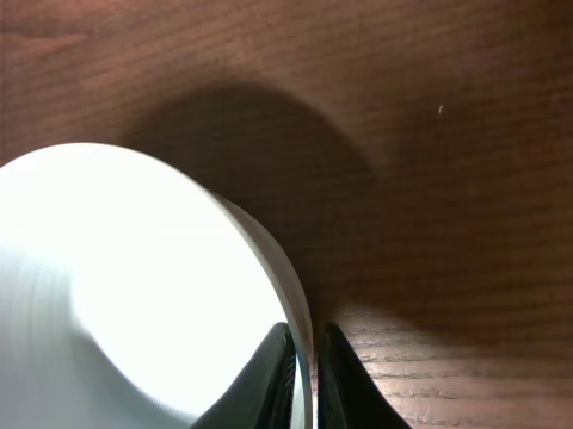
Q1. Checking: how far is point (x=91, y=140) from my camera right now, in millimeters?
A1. Roughly 155 millimeters.

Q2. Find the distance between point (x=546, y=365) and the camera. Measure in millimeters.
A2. Roughly 106 millimeters.

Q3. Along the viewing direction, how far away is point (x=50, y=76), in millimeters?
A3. Roughly 161 millimeters.

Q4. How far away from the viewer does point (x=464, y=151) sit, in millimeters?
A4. Roughly 111 millimeters.

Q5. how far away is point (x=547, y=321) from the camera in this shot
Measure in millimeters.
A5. Roughly 106 millimeters.

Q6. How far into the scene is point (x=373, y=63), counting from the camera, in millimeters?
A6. Roughly 119 millimeters.

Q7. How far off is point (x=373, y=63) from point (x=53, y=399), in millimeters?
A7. Roughly 155 millimeters.

